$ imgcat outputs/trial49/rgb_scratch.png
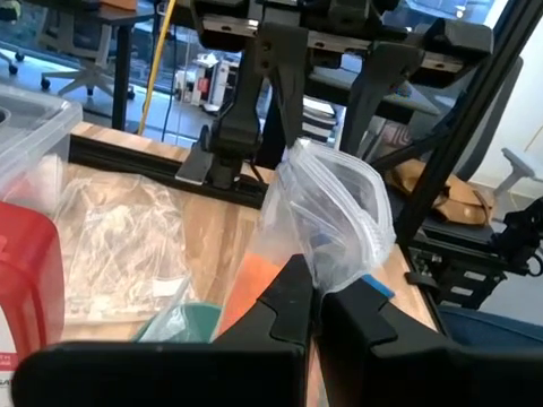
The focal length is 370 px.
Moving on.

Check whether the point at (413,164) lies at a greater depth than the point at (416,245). Yes.
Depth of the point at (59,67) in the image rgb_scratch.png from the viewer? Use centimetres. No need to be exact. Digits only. 302
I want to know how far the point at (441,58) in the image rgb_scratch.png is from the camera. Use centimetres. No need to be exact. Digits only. 23
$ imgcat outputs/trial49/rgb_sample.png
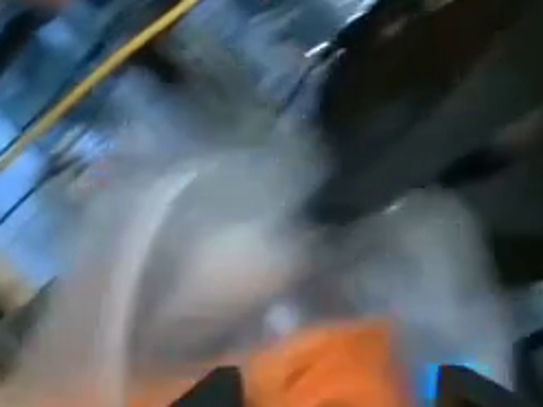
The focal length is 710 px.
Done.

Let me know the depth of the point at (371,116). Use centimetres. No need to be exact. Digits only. 17
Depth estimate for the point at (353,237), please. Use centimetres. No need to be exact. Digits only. 13
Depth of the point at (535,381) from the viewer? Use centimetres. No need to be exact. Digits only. 19
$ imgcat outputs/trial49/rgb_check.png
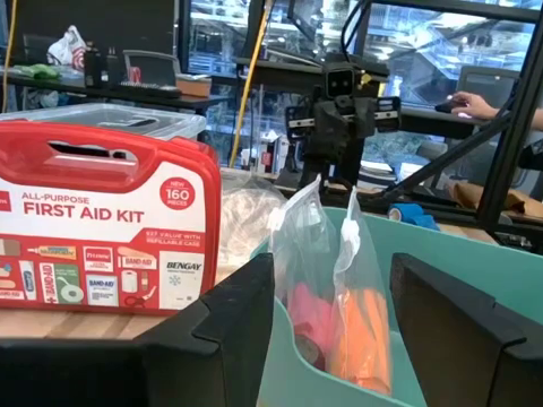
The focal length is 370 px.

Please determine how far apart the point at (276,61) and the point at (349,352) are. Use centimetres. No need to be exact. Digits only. 104
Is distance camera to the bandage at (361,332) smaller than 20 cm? No.
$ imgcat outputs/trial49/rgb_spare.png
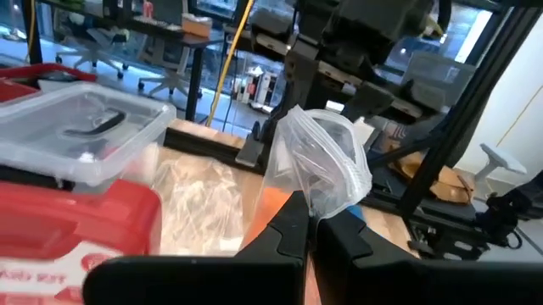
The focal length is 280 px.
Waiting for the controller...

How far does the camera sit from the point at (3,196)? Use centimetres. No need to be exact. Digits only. 22
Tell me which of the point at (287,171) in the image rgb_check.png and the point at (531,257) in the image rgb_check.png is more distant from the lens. point at (287,171) in the image rgb_check.png
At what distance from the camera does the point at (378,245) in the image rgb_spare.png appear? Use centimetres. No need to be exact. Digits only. 6
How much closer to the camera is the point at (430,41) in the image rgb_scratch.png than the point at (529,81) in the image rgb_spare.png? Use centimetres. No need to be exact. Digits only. 215
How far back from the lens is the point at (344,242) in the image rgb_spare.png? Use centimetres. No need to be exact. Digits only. 6
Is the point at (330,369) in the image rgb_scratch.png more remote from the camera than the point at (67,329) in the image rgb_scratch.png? No.
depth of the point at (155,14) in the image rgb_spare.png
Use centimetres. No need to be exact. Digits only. 214
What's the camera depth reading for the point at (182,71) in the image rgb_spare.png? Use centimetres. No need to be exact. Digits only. 272
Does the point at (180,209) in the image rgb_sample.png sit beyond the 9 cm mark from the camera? Yes.
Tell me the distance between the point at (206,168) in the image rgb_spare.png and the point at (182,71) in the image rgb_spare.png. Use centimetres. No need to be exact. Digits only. 247
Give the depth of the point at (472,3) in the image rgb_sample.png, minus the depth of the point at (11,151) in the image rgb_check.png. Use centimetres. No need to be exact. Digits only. -15
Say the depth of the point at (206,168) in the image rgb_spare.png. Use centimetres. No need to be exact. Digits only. 55
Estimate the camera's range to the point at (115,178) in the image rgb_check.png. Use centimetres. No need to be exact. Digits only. 32
